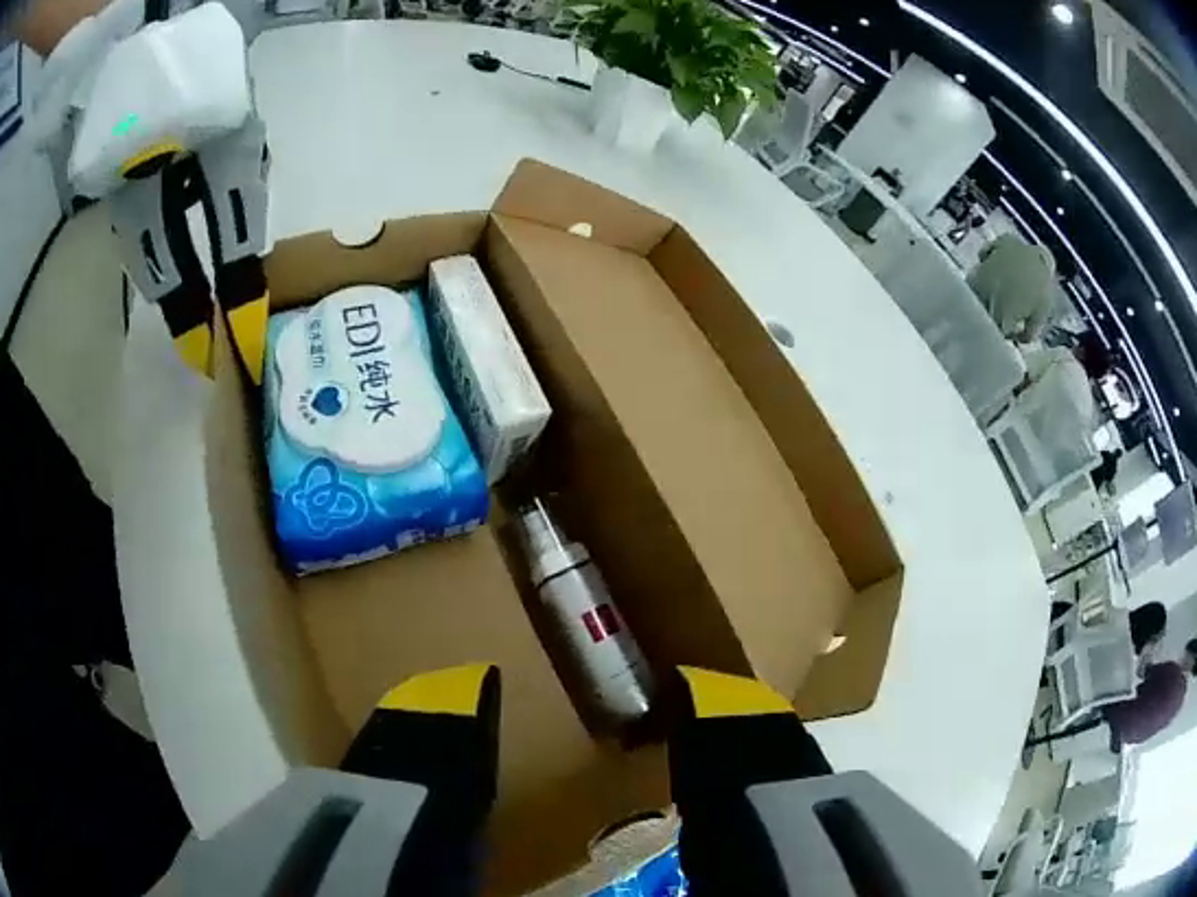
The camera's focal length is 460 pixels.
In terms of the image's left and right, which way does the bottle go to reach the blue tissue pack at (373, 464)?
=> left
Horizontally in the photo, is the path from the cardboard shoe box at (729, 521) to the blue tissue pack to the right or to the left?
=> left
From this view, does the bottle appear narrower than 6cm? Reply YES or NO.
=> YES
